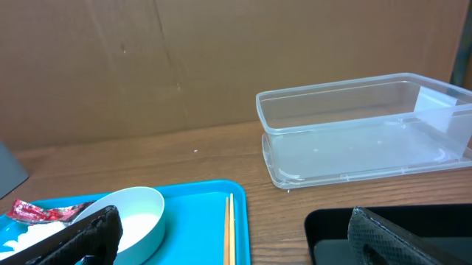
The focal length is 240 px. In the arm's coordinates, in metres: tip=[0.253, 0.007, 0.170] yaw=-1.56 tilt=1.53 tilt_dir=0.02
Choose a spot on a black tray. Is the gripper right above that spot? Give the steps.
Black tray: pixel (439, 223)
Where the gripper would land: below the image
Gap right in the image ≈ 0.200 m
Gap up in the image ≈ 0.116 m
Image right, in the arm's axes = (cos(yaw), sin(yaw)) = (cos(-1.56), sin(-1.56)) = (0.011, -1.000)
Image up, in the arm's axes = (-sin(yaw), cos(yaw)) = (1.000, 0.011)
Move = gap right * image right + gap up * image up = 0.200 * (0.011, -1.000) + 0.116 * (1.000, 0.011) = (0.118, -0.199) m
Target = tip + move = (0.253, 0.007) + (0.118, -0.199) = (0.371, -0.192) m
Length of the move = sqrt(0.118^2 + (-0.199)^2) = 0.231 m
Lined up (within 0.02 m)? 0.231 >= 0.02, so no
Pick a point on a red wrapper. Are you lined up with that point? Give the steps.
Red wrapper: pixel (26, 213)
Where the gripper would land: below the image
Gap right in the image ≈ -0.349 m
Gap up in the image ≈ 0.200 m
Image right, in the arm's axes = (cos(yaw), sin(yaw)) = (cos(-1.56), sin(-1.56)) = (0.011, -1.000)
Image up, in the arm's axes = (-sin(yaw), cos(yaw)) = (1.000, 0.011)
Move = gap right * image right + gap up * image up = -0.349 * (0.011, -1.000) + 0.200 * (1.000, 0.011) = (0.196, 0.351) m
Target = tip + move = (0.253, 0.007) + (0.196, 0.351) = (0.449, 0.358) m
Length of the move = sqrt(0.196^2 + 0.351^2) = 0.402 m
Lined up (within 0.02 m)? 0.402 >= 0.02, so no
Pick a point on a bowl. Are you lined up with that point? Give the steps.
Bowl: pixel (138, 201)
Where the gripper would land: below the image
Gap right in the image ≈ -0.168 m
Gap up in the image ≈ 0.202 m
Image right, in the arm's axes = (cos(yaw), sin(yaw)) = (cos(-1.56), sin(-1.56)) = (0.011, -1.000)
Image up, in the arm's axes = (-sin(yaw), cos(yaw)) = (1.000, 0.011)
Move = gap right * image right + gap up * image up = -0.168 * (0.011, -1.000) + 0.202 * (1.000, 0.011) = (0.200, 0.170) m
Target = tip + move = (0.253, 0.007) + (0.200, 0.170) = (0.453, 0.177) m
Length of the move = sqrt(0.200^2 + 0.170^2) = 0.262 m
Lined up (within 0.02 m)? 0.262 >= 0.02, so no
